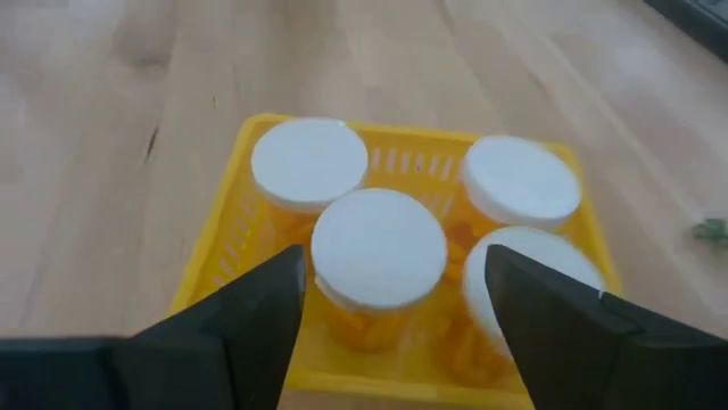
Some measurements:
To swap the places of the pill bottle located at [476, 359] and the white cap located at [309, 160], which way in the image must the white cap located at [309, 160] move, left or right?
Answer:
Right
Would it be false to say the white cap located at [309, 160] is to the right of the pill bottle located at [476, 359] from the camera's view?
Answer:
Yes
Counting pixel rows from the top of the image, which of the white cap located at [309, 160] or the pill bottle located at [476, 359] has the lower row index?
Answer:
The white cap
